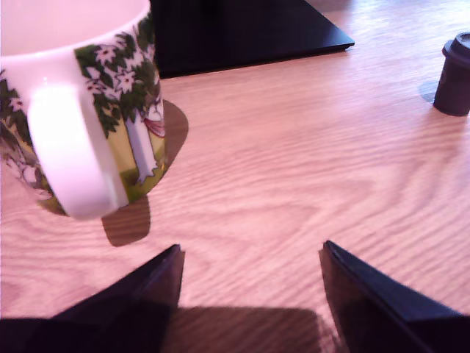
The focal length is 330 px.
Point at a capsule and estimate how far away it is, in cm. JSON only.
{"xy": [455, 76], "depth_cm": 19.6}
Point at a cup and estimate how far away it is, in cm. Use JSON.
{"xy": [81, 111], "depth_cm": 10.4}
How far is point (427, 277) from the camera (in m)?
0.13
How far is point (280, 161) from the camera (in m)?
0.18
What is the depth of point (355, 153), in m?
0.19
